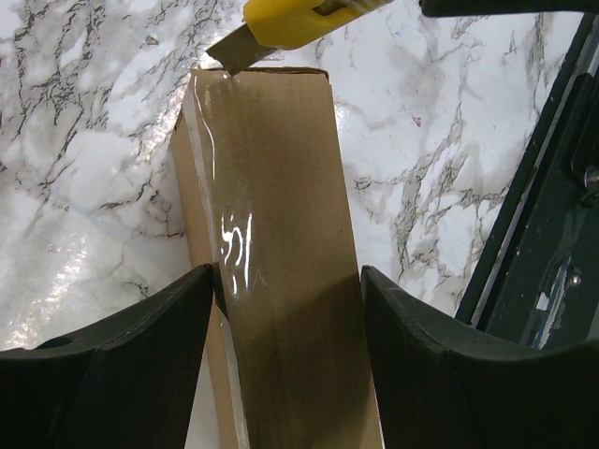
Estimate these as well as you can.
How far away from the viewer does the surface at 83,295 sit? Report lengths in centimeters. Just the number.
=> 18.3
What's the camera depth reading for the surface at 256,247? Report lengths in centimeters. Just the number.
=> 11.8
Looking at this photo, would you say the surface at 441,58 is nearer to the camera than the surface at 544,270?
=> Yep
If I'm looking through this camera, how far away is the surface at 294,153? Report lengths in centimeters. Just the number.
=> 12.6
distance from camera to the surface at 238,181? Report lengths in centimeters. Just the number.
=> 11.7
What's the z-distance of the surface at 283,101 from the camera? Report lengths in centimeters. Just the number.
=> 12.5
